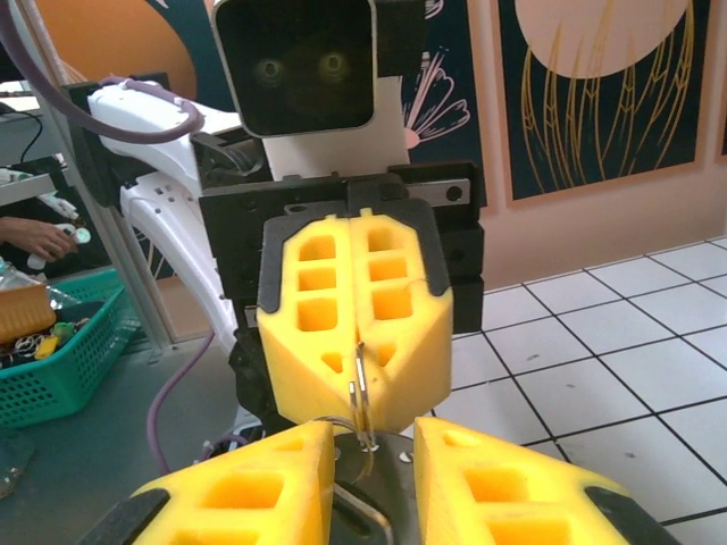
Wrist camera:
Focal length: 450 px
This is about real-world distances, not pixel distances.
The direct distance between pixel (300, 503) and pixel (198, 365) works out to 26.4 inches.
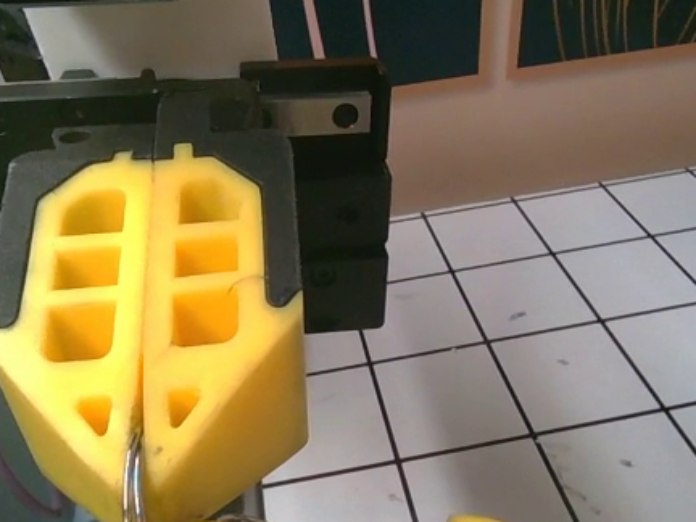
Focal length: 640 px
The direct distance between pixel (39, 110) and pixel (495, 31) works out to 24.8 inches.
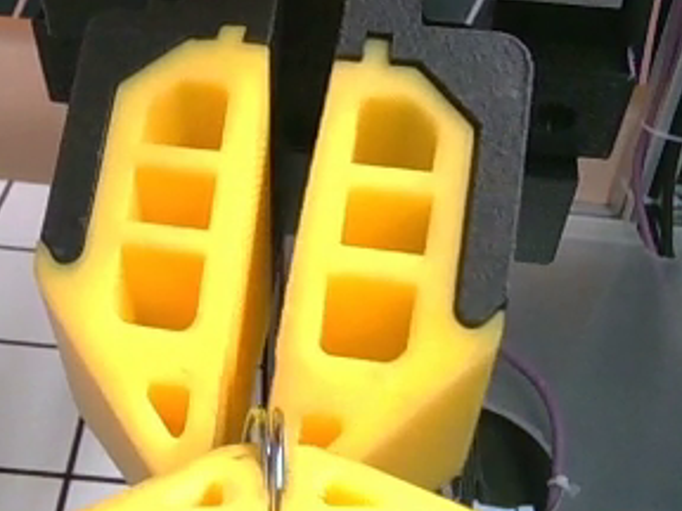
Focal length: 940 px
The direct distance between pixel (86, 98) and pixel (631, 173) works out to 28.5 inches.
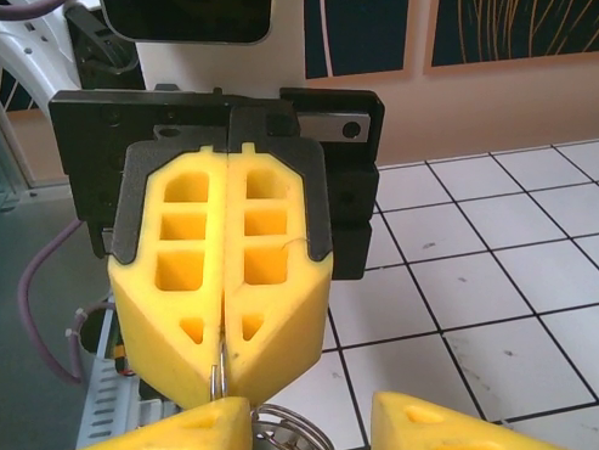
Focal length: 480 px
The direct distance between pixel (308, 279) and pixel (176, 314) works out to 1.1 inches.
